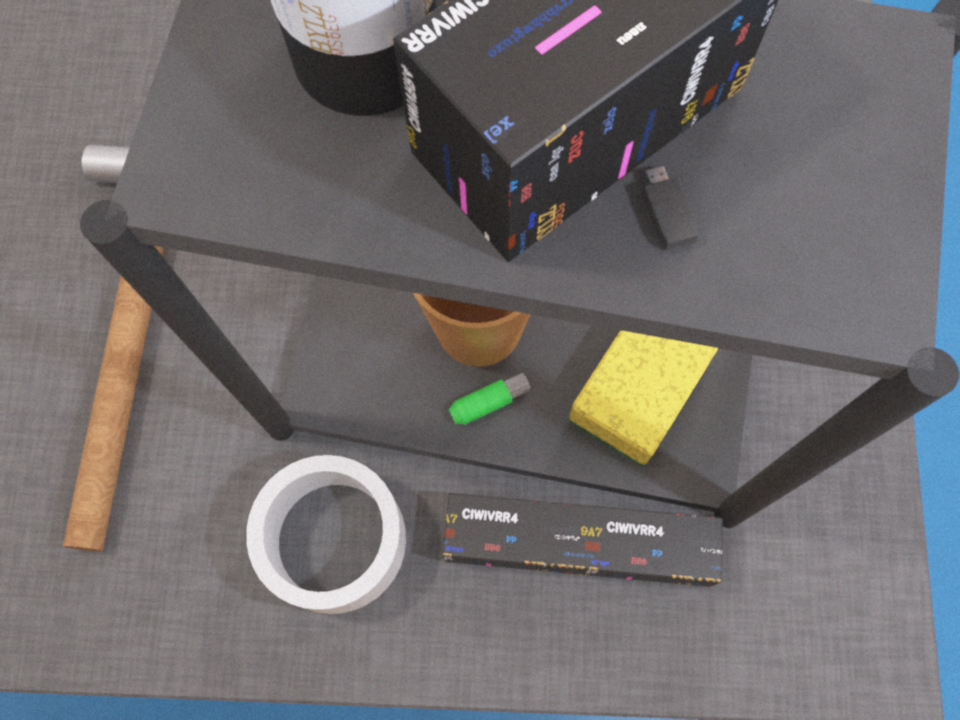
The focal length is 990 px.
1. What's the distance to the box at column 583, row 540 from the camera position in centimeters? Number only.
62.7
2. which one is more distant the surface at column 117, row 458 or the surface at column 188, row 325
surface at column 117, row 458
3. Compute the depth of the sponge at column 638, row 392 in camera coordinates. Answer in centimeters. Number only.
63.8
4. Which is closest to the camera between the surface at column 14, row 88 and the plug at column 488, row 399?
plug at column 488, row 399
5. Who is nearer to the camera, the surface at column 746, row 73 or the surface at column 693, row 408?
surface at column 746, row 73
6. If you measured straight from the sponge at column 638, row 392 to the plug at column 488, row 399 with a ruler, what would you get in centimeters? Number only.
10.0
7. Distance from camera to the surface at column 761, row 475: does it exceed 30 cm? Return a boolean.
True
